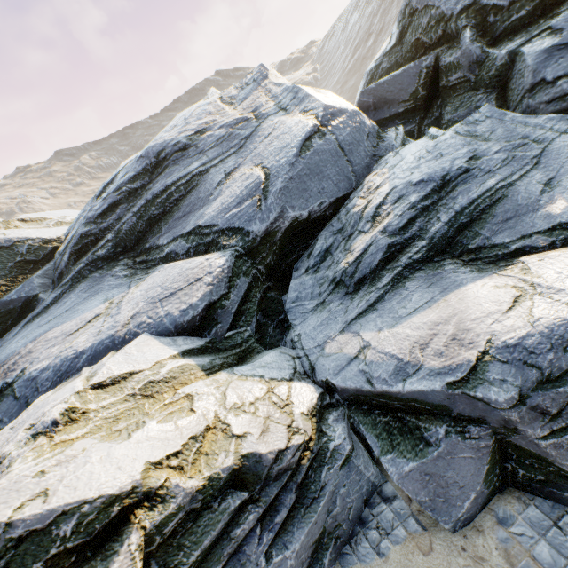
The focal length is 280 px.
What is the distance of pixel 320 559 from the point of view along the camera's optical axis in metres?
3.88

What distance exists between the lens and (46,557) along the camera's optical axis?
105 inches

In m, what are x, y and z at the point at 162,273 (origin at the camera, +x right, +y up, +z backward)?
(-3.01, 0.25, -7.07)

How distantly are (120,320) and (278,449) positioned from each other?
4.43 metres

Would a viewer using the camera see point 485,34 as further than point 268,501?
Yes

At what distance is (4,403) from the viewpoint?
6.30 meters

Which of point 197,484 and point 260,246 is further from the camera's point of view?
point 260,246

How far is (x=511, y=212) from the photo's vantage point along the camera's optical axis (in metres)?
4.59

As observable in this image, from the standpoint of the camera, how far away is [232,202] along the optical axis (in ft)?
24.6

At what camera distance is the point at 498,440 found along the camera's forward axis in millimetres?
3477

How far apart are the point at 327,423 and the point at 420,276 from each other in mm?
2891

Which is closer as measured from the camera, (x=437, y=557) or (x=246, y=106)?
(x=437, y=557)

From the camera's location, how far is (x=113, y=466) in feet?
10.3

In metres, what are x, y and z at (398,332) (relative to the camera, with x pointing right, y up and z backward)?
(1.73, -0.73, -4.31)

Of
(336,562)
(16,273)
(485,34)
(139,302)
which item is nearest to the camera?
(336,562)

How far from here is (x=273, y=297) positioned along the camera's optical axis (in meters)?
7.50

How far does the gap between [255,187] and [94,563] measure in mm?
6959

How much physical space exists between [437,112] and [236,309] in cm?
1009

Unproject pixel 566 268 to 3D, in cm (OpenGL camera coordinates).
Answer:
(352, 19, -354)

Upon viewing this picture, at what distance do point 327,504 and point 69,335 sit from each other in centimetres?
679

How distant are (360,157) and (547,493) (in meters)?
7.40

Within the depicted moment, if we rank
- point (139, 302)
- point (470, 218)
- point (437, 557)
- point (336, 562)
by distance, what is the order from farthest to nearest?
point (139, 302), point (470, 218), point (336, 562), point (437, 557)

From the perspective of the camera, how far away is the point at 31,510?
8.66 feet
